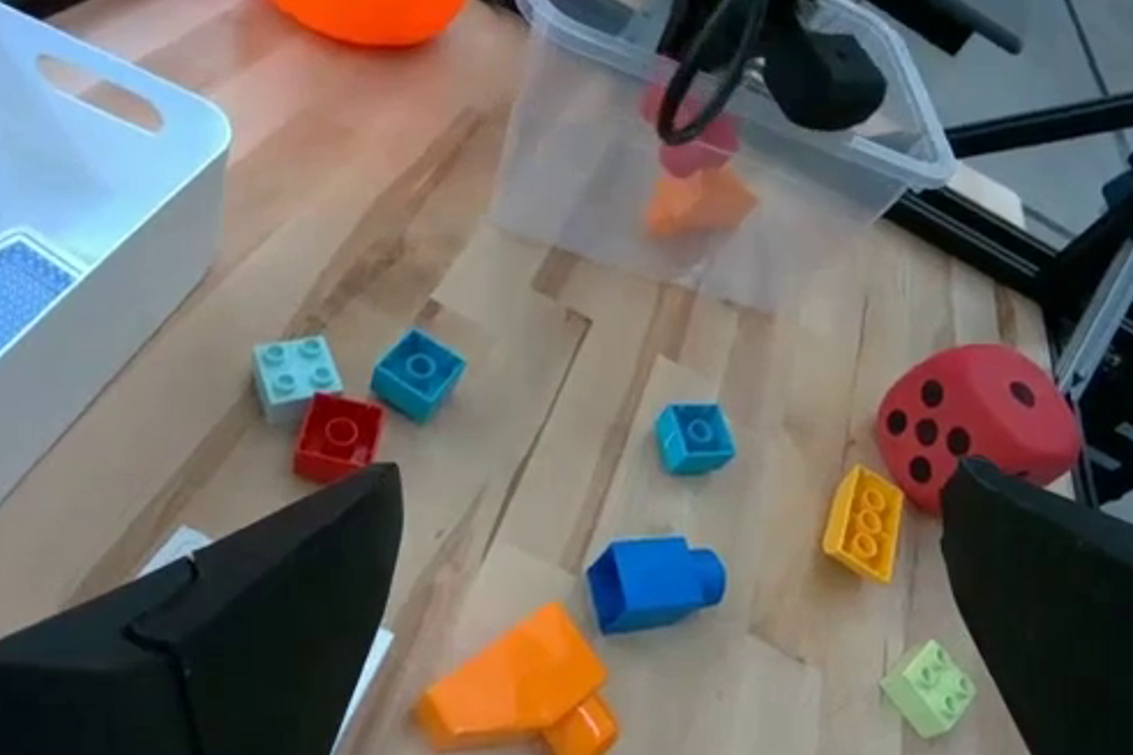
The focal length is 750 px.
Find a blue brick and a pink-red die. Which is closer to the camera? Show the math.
Blue brick: at (654, 580), depth: about 32.6 cm
Pink-red die: at (977, 419), depth: about 41.4 cm
Compare the depths: 32.6 < 41.4
Closer: blue brick
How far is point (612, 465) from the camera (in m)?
0.393
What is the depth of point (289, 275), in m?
0.385
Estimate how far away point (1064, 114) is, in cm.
56.9
